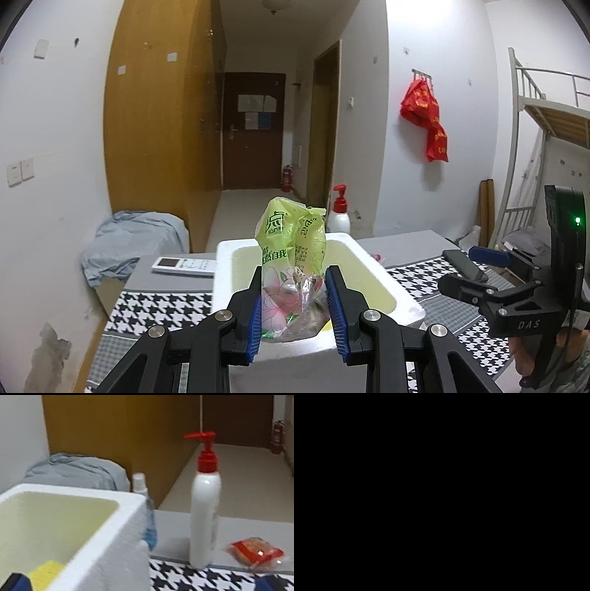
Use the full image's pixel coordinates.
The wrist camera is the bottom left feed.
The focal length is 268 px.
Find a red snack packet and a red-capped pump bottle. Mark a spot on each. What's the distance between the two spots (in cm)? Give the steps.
Red snack packet: pixel (256, 551), depth ≈ 38.0 cm
Red-capped pump bottle: pixel (205, 508), depth ≈ 34.8 cm
Offset across the image ≈ 11.4 cm
Depth offset = 38.0 − 34.8 = 3.2 cm
Distance = √(offset across the image² + depth offset²) = √(11.4² + 3.2²) = 11.8 cm
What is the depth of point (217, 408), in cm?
355.5
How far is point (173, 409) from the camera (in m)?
2.290
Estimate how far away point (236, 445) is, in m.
3.686
